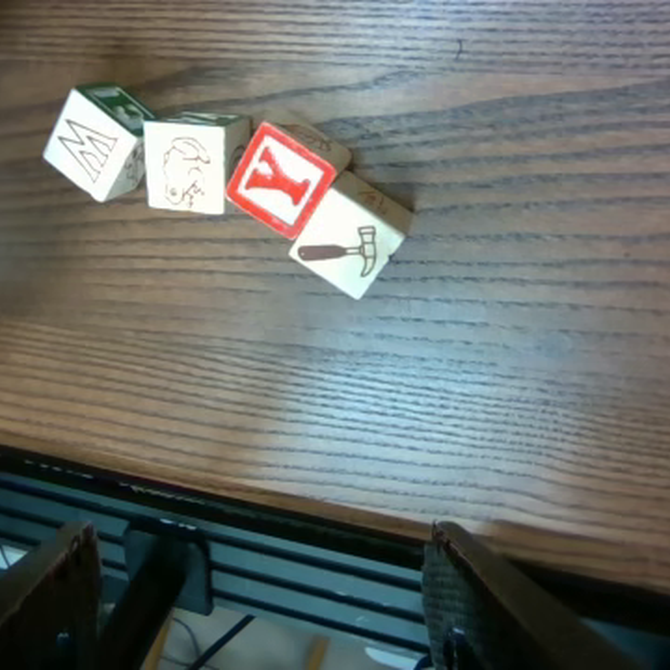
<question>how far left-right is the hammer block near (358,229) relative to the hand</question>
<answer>3.2 centimetres to the right</answer>
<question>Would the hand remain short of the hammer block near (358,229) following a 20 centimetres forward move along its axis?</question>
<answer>no</answer>
